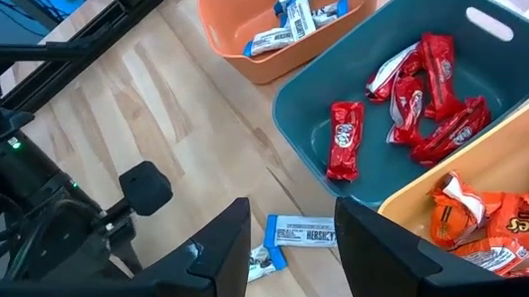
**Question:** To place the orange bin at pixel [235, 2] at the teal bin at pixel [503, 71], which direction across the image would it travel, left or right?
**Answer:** right

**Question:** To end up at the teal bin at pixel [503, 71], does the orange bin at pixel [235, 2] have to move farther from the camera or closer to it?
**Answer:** closer

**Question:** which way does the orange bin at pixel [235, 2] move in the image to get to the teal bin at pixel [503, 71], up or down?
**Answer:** down

